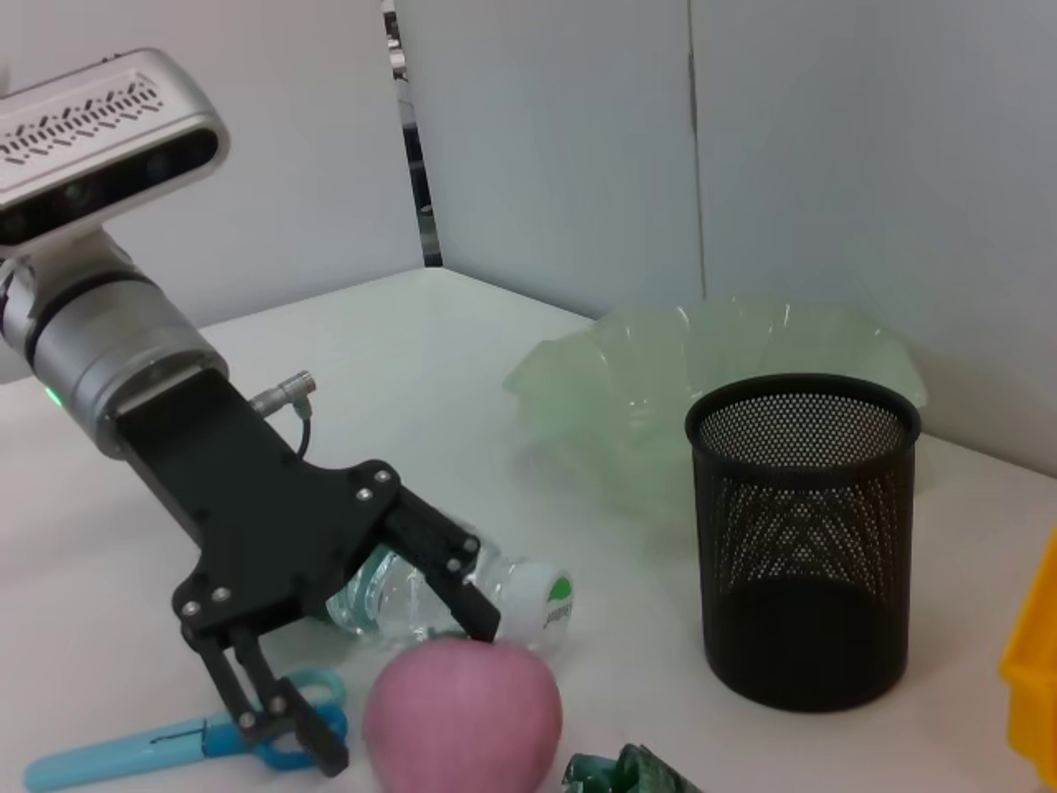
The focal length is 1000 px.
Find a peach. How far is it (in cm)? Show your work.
Location: (461, 709)
Opposite edges: (365, 716), (562, 716)
Apparent span = 562 - 365 = 197 px
True span: about 6.8 cm
Depth = focal length * true span / apparent span = 1000 * 6.8 / 197 = 34.5 cm
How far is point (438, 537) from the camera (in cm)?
35.7
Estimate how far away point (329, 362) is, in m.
0.787
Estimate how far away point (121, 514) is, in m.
0.591
